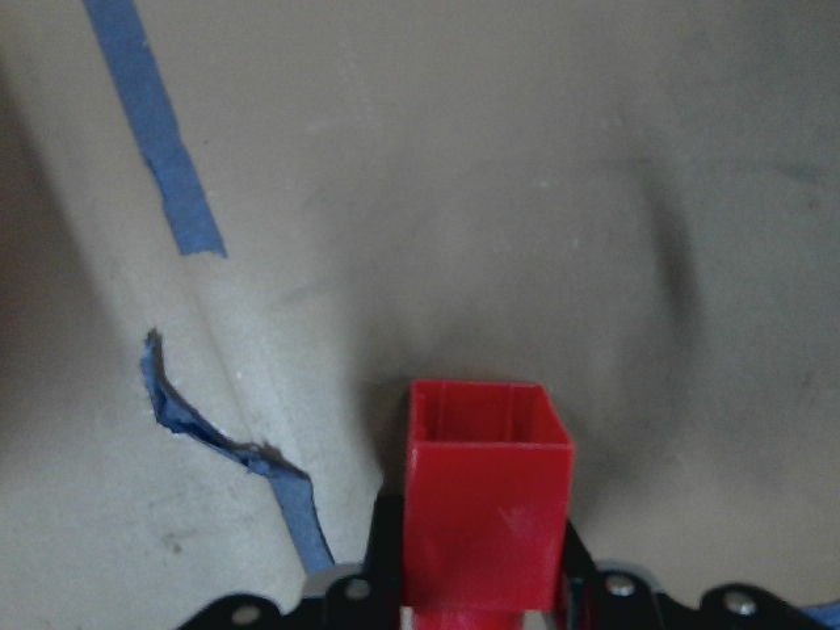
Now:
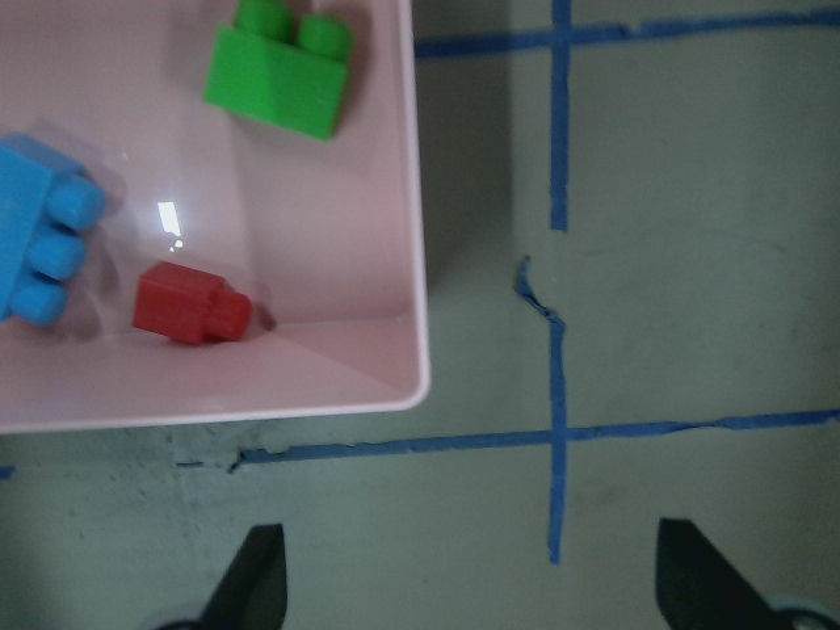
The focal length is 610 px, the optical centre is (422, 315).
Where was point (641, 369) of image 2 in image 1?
hidden
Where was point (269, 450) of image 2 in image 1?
out of view
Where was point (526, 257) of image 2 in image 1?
[152, 337]
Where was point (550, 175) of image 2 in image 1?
[129, 117]
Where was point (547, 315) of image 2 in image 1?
[258, 463]
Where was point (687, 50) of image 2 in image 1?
out of view
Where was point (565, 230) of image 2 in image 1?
[219, 249]
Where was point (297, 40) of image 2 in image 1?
out of view
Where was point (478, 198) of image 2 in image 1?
out of view
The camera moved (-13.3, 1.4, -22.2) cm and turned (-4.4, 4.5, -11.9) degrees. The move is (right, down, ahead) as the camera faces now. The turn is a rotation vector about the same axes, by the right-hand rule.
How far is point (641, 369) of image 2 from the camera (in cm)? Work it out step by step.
Same point in image 1: hidden, so can't triangulate
Estimated depth ≈ 38.0 cm
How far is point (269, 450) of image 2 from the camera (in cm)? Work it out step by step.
Same point in image 1: out of view, so can't triangulate
Estimated depth ≈ 39.7 cm
